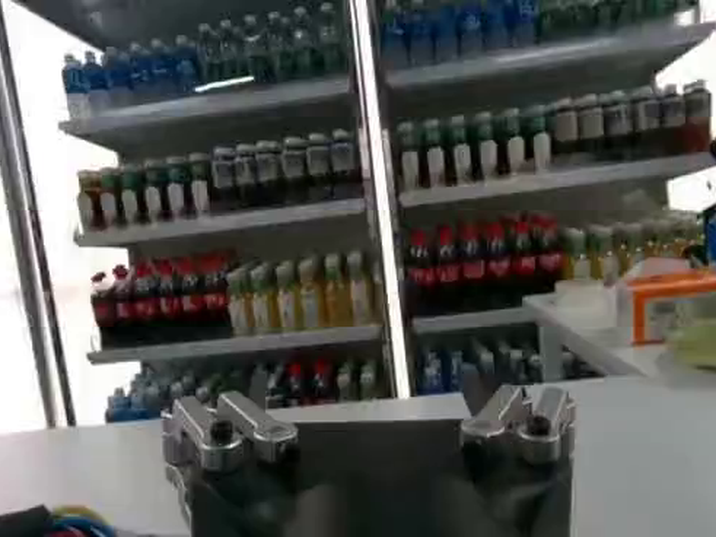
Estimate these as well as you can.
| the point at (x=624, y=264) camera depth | 132cm |
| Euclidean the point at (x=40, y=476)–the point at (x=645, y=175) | 148cm |
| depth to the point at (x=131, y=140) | 159cm |
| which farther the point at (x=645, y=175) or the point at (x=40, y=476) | the point at (x=645, y=175) |
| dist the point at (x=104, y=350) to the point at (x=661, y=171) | 168cm |
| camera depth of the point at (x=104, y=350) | 143cm |
